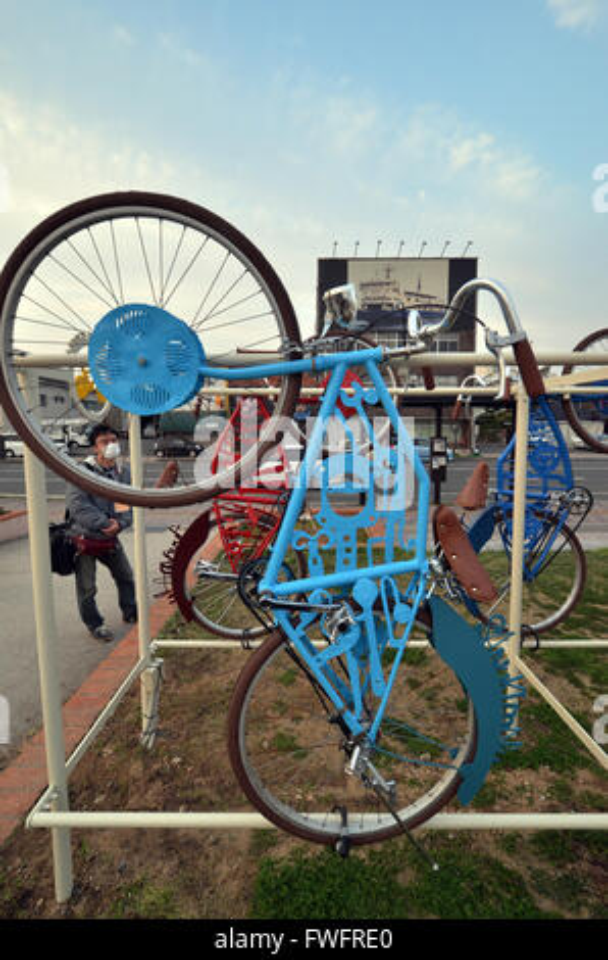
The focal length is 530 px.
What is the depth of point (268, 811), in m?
1.089
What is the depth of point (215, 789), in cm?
164.4
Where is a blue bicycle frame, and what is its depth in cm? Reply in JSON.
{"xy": [345, 540], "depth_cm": 107.6}
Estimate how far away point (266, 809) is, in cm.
108.9
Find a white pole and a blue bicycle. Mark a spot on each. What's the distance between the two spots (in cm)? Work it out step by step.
White pole: at (47, 660), depth ≈ 128.2 cm
Blue bicycle: at (539, 530), depth ≈ 209.3 cm
Offset in the image plane ≈ 156.3 cm
Depth offset = 209.3 - 128.2 = 81.1 cm
Total distance = √(offset in the image plane² + depth offset²) = √(156.3² + 81.1²) = 176.1 cm
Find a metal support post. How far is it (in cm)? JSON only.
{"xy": [141, 577], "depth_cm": 180.8}
